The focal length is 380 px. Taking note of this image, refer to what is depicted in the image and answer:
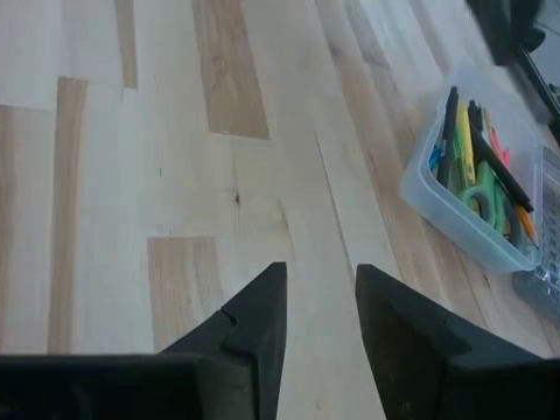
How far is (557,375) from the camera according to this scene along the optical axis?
0.122ft

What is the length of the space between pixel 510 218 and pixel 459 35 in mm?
336

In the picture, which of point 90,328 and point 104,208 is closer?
point 90,328

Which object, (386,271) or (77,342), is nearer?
(77,342)

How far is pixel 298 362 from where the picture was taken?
0.695 feet

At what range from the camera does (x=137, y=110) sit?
0.767ft

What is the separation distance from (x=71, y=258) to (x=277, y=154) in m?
0.147

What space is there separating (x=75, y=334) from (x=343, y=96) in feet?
0.911

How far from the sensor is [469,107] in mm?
396

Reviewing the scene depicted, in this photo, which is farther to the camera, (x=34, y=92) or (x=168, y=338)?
(x=34, y=92)

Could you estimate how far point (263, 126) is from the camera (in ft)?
0.911

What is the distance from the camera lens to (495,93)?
1.389ft

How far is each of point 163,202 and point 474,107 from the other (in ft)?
1.134

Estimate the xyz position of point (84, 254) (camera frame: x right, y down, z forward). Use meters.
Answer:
(-0.095, 0.022, 0.185)

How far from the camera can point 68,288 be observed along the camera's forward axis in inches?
6.89

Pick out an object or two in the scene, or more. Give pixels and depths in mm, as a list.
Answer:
- box (452,203): 290 mm

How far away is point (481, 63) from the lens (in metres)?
0.533

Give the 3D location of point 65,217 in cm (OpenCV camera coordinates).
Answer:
(-10.6, 0.4, 18.8)
